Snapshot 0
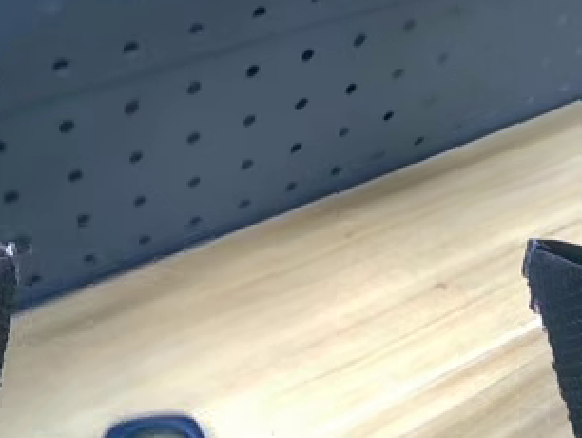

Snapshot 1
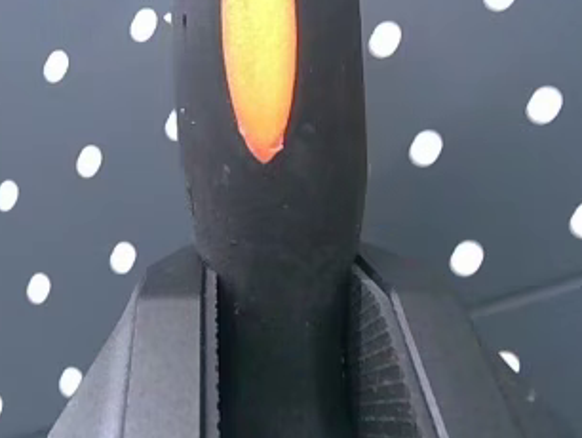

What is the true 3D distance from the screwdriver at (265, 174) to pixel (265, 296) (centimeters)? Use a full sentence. The distance from the screwdriver at (265, 174) to pixel (265, 296) is 1.3 centimetres.
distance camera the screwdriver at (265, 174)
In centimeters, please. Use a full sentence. The screwdriver at (265, 174) has a depth from the camera of 8.1 centimetres.
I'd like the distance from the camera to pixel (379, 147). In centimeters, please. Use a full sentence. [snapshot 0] The range from the camera to pixel (379, 147) is 35.6 centimetres.
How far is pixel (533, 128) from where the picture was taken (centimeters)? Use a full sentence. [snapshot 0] The z-distance from the camera to pixel (533, 128) is 40.8 centimetres.
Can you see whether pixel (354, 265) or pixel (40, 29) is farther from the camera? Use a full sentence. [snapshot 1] Given pixel (354, 265) and pixel (40, 29), the farther one from the lens is pixel (40, 29).
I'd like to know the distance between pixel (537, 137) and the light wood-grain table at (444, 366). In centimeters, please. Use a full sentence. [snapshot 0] Pixel (537, 137) and the light wood-grain table at (444, 366) are 15.6 centimetres apart.
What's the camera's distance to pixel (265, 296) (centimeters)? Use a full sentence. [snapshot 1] Looking through the camera, pixel (265, 296) is about 8.2 centimetres away.
